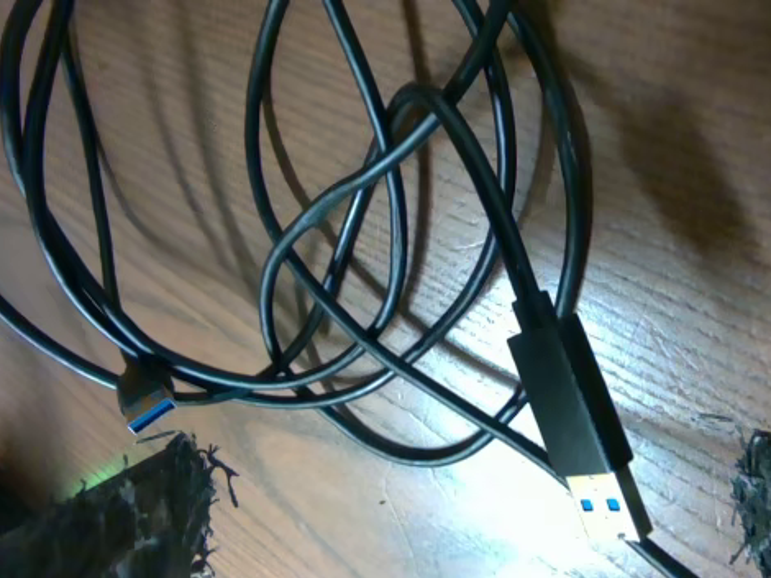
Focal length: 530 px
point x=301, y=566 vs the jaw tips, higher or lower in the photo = lower
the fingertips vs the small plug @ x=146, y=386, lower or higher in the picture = lower
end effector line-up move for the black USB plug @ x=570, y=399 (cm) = 2 to the right and 1 up
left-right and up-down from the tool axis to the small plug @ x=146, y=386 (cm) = 10 to the left and 2 down
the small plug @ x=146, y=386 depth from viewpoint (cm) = 16
